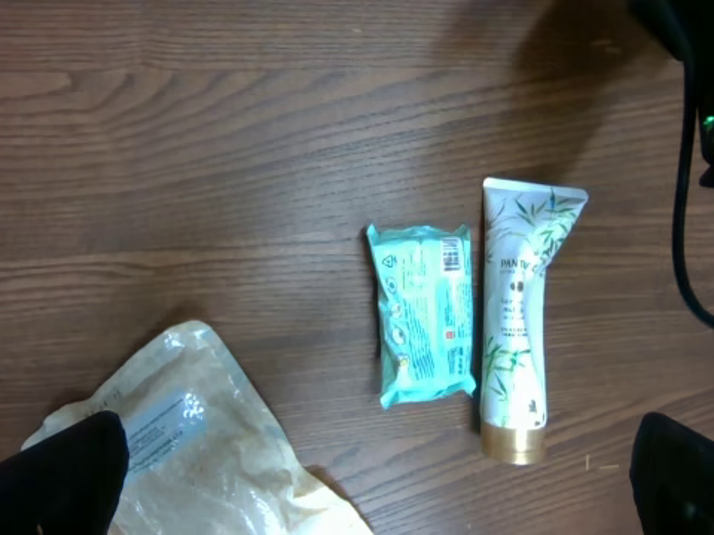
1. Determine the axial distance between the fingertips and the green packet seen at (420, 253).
about 9.7 in
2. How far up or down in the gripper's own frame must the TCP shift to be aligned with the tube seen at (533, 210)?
down by 1.8 in
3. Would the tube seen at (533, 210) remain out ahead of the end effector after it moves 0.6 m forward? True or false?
false
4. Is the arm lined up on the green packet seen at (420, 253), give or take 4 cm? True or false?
false
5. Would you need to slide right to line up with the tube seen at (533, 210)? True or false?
true
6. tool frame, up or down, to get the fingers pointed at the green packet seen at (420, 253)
down
